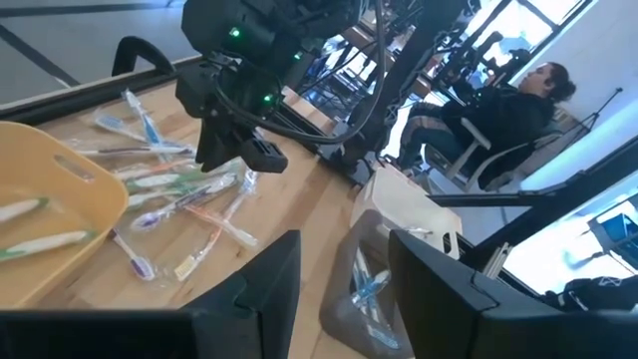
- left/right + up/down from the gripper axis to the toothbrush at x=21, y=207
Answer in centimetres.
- Left: 31 centimeters, then down: 8 centimeters.
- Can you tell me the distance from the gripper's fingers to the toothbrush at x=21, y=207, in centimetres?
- 37 centimeters.
